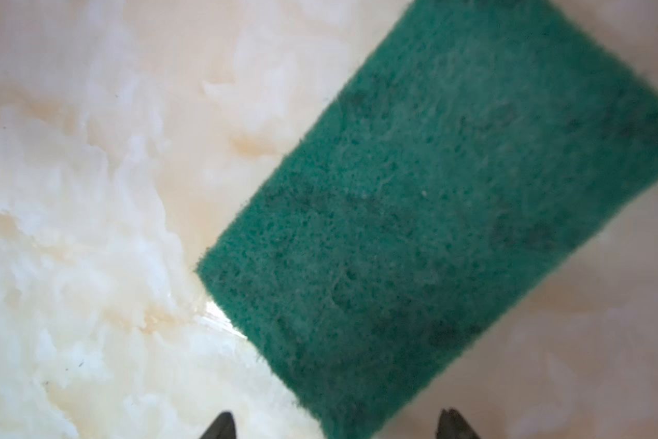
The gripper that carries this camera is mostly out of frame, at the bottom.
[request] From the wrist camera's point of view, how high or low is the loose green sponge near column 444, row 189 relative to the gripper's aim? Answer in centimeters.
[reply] 5.5 centimeters up
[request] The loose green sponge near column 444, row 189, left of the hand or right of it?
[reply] right
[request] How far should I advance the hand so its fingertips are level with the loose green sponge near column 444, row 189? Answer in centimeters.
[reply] 2.7 centimeters
